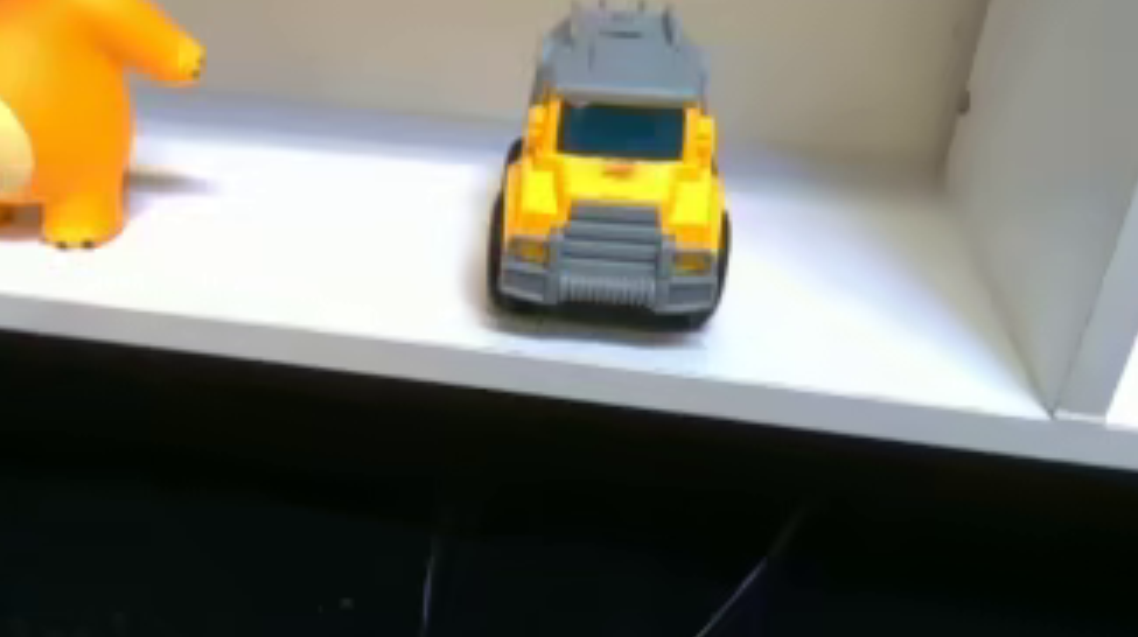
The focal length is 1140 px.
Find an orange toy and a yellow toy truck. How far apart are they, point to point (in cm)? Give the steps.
Orange toy: at (22, 26), depth ~ 30.8 cm
Yellow toy truck: at (607, 236), depth ~ 28.4 cm
Difference in the image plane ~ 16.8 cm
Depth difference = 30.8 - 28.4 = 2.4 cm
Straight-line distance = sqrt(difference in the image plane**2 + depth difference**2) = sqrt(16.8**2 + 2.4**2) = 17.0 cm
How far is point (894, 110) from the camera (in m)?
0.439
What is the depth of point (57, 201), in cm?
33.8
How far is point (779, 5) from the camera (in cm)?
42.5
